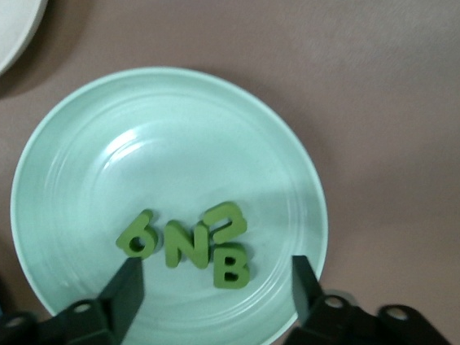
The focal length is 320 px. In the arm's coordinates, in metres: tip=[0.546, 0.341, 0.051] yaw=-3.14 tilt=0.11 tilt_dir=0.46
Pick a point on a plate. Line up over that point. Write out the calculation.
Plate: at (173, 141)
Spot straight below the gripper: (227, 231)
Error right in the picture ≈ -0.036 m
Error up in the picture ≈ 0.058 m
Picture right, in the arm's axes = (cos(yaw), sin(yaw)) = (cos(-3.14), sin(-3.14)) = (-1.000, -0.002)
Picture up, in the arm's axes = (-sin(yaw), cos(yaw)) = (0.002, -1.000)
Move = error right × picture right + error up × picture up = -0.036 × (-1.000, -0.002) + 0.058 × (0.002, -1.000) = (0.036, -0.058) m
Target = tip + move = (0.546, 0.341) + (0.036, -0.058) = (0.582, 0.283) m
Length of the move = √(0.036² + (-0.058)²) = 0.068 m
Lined up before the move (within 0.02 m)? 0.068 ≥ 0.02, so no
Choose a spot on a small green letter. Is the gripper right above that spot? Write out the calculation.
Small green letter: at (136, 241)
Spot straight below the gripper: (227, 231)
Error right in the picture ≈ -0.065 m
Error up in the picture ≈ -0.011 m
Picture right, in the arm's axes = (cos(yaw), sin(yaw)) = (cos(-3.14), sin(-3.14)) = (-1.000, -0.002)
Picture up, in the arm's axes = (-sin(yaw), cos(yaw)) = (0.002, -1.000)
Move = error right × picture right + error up × picture up = -0.065 × (-1.000, -0.002) + (-0.011) × (0.002, -1.000) = (0.065, 0.011) m
Target = tip + move = (0.546, 0.341) + (0.065, 0.011) = (0.611, 0.352) m
Length of the move = √(0.065² + 0.011²) = 0.066 m
Lined up (within 0.02 m)? 0.066 ≥ 0.02, so no
